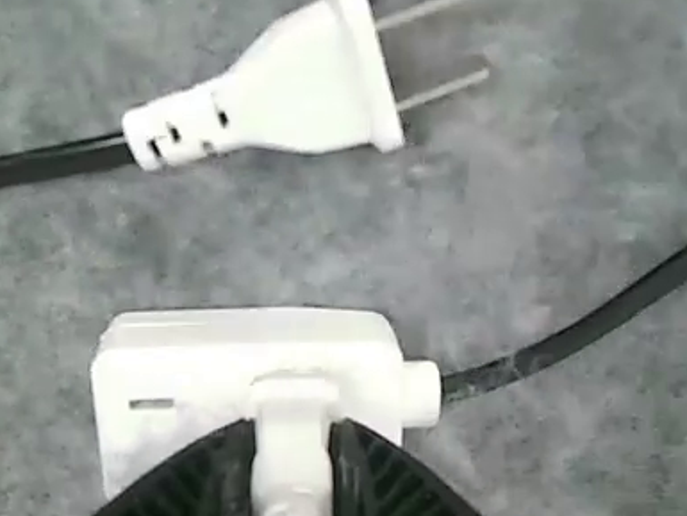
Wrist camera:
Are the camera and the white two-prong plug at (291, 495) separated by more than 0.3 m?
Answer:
nope
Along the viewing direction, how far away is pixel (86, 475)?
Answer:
Its depth is about 0.146 m.
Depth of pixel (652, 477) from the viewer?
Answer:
Pixel (652, 477) sits about 0.154 m away.
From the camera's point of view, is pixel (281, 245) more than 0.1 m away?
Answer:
yep
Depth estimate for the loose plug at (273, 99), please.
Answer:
Somewhere near 0.118 m.
